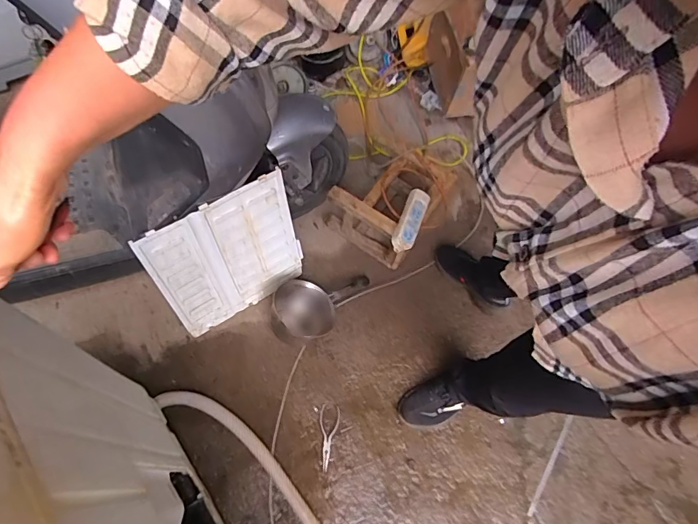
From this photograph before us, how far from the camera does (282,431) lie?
1120 millimetres

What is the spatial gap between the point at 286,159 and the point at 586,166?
920 mm

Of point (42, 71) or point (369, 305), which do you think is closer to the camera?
point (42, 71)

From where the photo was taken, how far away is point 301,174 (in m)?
1.12

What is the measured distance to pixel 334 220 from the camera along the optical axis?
132.3cm

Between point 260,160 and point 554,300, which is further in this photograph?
point 260,160

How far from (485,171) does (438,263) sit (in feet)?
3.27

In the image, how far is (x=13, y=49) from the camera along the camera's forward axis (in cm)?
123.4

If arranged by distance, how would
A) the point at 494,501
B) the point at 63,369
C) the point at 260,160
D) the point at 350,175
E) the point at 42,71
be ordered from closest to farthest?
the point at 42,71 < the point at 63,369 < the point at 260,160 < the point at 494,501 < the point at 350,175

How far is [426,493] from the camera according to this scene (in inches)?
42.91

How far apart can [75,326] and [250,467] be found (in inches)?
23.41

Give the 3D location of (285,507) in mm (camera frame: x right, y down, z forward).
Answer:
(-151, 585, 1059)

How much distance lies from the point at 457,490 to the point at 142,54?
1.14 m

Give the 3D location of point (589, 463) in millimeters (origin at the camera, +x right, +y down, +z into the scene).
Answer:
(603, 504, 1145)

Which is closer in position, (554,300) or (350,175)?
(554,300)

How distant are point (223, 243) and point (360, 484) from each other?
0.67 meters

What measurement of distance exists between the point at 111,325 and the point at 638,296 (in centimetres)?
124.9

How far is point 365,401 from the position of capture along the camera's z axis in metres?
1.17

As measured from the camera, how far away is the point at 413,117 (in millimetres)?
1519

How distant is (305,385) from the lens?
3.821 feet

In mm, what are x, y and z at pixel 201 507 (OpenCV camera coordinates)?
(-320, 530, 955)

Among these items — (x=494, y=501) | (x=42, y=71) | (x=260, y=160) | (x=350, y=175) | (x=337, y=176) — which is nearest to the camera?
(x=42, y=71)

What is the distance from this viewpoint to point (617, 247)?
0.22 metres
